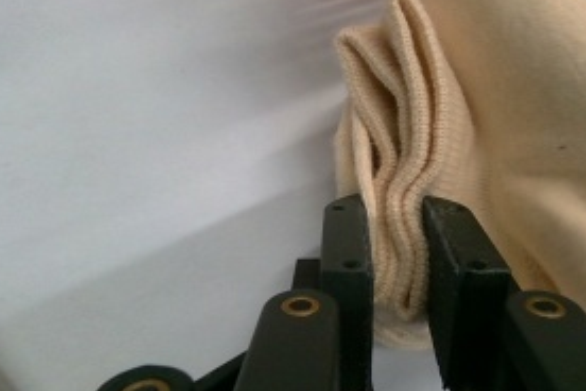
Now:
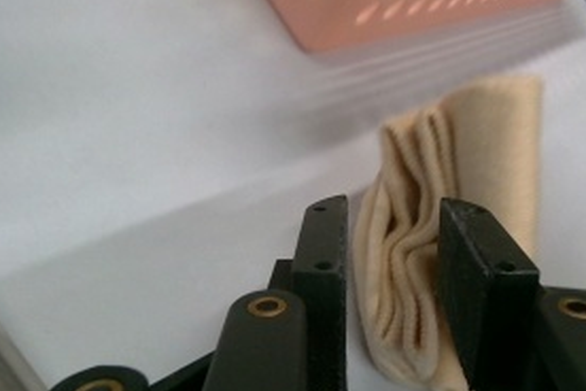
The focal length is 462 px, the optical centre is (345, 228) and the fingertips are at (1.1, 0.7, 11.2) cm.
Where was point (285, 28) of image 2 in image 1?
out of view
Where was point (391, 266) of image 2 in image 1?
[385, 209]
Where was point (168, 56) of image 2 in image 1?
out of view
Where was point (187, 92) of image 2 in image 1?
[156, 35]
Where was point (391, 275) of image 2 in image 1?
[385, 220]
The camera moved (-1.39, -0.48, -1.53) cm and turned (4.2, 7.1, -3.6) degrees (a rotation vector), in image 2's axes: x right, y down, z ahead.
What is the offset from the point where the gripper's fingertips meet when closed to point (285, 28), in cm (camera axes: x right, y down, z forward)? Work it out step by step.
Match in image 1: out of view, so can't triangulate
Depth by eye ≈ 15.7 cm
Right of the camera = (x − centre x) × depth / focal length = (285 − 345) × 15.7 / 462 = -2.0 cm
Down from the camera = (y − centre y) × depth / focal length = (28 − 228) × 15.7 / 462 = -6.8 cm
From the fingertips = (right, down, depth) − fingertips = (-2.0, -6.8, 15.7) − (1.1, 0.7, 11.2) = (-3.1, -7.5, 4.5) cm
Is that point where the fingertips would close? no
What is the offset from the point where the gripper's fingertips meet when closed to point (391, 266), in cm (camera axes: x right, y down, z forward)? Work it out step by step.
Match in image 1: (385, 209)
Lens distortion: small
With the camera's turn undone = (385, 209) rotated by (-4.2, -7.1, 3.6) degrees = (328, 244)
Disparity in x = 328 − 391 = -63 px
Pixels from centre = 328 − 345 = -17 px
Depth = (focal length × move right − pixels from centre × move ahead) / disparity = (462 × (-1.39) − (-17) × (-1.53)) / (-63) = (-642.18 − 26.01) / (-63) = -668.19 / (-63) = 10.6 cm
Right of the camera = (x − centre x) × depth / focal length = (391 − 345) × 10.6 / 462 = 1.1 cm
Down from the camera = (y − centre y) × depth / focal length = (266 − 228) × 10.6 / 462 = 0.9 cm
From the fingertips = (right, down, depth) − fingertips = (1.1, 0.9, 10.6) − (1.1, 0.7, 11.2) = (0.0, 0.2, -0.6) cm
Is that point where the fingertips would close? yes
